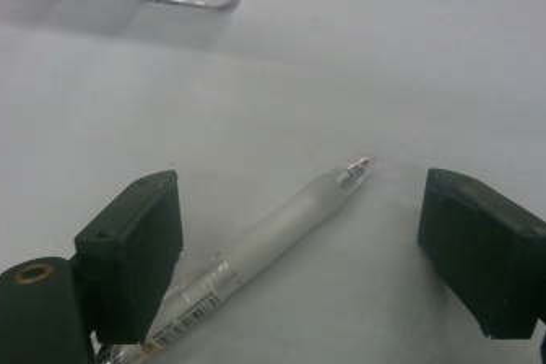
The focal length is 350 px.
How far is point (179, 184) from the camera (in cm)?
11.8
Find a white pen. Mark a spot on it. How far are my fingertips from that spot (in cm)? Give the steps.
Where the fingertips would meet: at (303, 215), depth ~ 11.2 cm
White pen: at (205, 288), depth ~ 9.9 cm
Ahead = object depth - fingertip depth = 9.9 - 11.2 = -1.3 cm
Right of the fingertips ~ -2.9 cm
Down from the fingertips ~ 2.0 cm
Total distance = sqrt(ahead**2 + right**2 + down**2) = sqrt((-1.3)**2 + (-2.9)**2 + 2.0**2) = 3.8 cm
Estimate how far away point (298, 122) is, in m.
0.125
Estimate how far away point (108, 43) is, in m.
0.149
